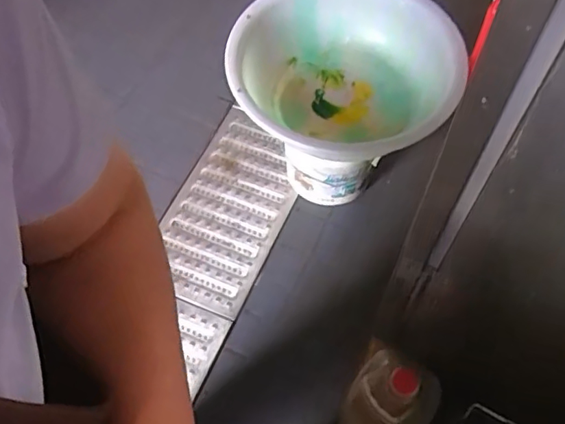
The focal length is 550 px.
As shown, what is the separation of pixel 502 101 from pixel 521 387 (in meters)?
0.611

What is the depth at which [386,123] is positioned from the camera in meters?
1.271

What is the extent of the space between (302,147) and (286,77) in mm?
329

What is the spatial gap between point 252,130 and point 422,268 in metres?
0.919

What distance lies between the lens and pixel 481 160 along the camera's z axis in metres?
0.598

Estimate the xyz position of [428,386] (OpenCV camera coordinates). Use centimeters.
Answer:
(27.6, 33.1, 102.3)

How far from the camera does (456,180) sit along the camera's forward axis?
64.7 cm

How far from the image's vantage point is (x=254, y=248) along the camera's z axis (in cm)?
139.9

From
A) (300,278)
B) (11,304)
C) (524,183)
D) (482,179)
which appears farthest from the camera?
(300,278)

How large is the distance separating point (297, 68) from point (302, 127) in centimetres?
16.8

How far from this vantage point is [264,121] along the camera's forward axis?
106.7 centimetres

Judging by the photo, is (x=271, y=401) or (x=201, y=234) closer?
(x=271, y=401)

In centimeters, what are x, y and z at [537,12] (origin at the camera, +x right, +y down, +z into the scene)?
(19.6, -15.3, 41.9)

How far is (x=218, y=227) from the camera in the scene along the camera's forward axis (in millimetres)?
1443

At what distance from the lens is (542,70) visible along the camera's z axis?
45.9 cm

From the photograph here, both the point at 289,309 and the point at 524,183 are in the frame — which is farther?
the point at 289,309

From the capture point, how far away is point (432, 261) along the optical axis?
30.09 inches

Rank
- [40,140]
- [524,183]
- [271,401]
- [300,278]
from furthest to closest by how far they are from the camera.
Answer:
[300,278], [271,401], [524,183], [40,140]

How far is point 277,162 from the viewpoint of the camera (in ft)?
5.072

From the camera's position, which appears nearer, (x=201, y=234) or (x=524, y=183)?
(x=524, y=183)

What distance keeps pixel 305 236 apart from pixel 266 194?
0.513 feet

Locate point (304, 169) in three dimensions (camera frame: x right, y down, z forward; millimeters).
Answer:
(55, -102, 1326)

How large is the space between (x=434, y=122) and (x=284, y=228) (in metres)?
0.546
